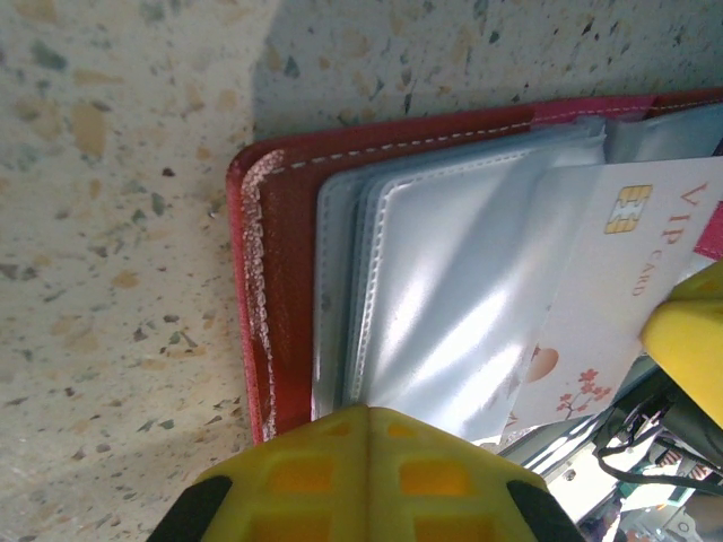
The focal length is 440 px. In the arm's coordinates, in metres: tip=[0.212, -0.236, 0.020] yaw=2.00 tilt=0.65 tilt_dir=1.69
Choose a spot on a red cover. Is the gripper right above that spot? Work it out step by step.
Red cover: at (277, 175)
Where the gripper would land: (336, 392)
Error right in the image ≈ -0.009 m
Error up in the image ≈ 0.059 m
Image right, in the arm's axes = (cos(yaw), sin(yaw)) = (cos(2.00), sin(2.00)) = (-0.416, 0.909)
Image up, in the arm's axes = (-sin(yaw), cos(yaw)) = (-0.909, -0.416)
Move = error right * image right + error up * image up = -0.009 * (-0.416, 0.909) + 0.059 * (-0.909, -0.416) = (-0.050, -0.033) m
New position = tip + move = (0.212, -0.236) + (-0.050, -0.033) = (0.162, -0.269) m
Length of the move = sqrt((-0.050)^2 + (-0.033)^2) = 0.060 m
Lined up (within 0.02 m)? 0.060 >= 0.02, so no
